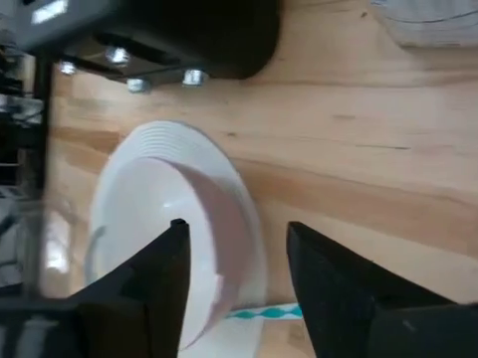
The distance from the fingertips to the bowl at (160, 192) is 27cm.
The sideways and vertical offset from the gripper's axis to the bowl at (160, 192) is 7cm left and 9cm down.
